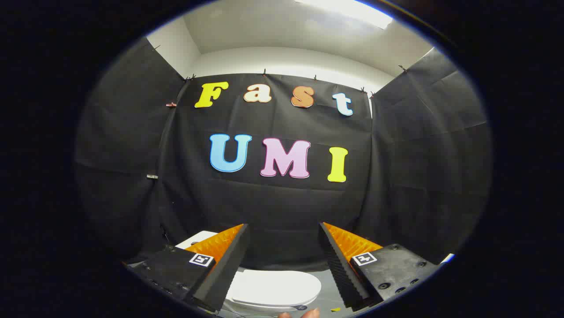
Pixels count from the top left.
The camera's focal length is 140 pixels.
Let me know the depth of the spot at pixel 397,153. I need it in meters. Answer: I'd say 0.888m.
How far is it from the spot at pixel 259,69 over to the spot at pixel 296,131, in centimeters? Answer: Close to 92.4cm.
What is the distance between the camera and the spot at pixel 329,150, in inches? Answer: Roughly 43.6in from the viewpoint.
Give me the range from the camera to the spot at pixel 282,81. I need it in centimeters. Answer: Maybe 115.9cm.
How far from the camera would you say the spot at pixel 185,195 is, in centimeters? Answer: It's about 91.7cm away.
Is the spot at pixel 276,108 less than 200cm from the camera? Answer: yes
